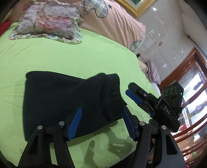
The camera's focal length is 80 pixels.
1. How far away from the viewer does the pink cover at x=116, y=21 sit (inches)? Return JSON.
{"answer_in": 18.7}
2. How far does the camera sit from point x=142, y=95 (inches)? Return JSON.
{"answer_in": 5.8}
3. Depth reading at point x=122, y=121 (inches)? Return JSON.
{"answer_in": 9.4}
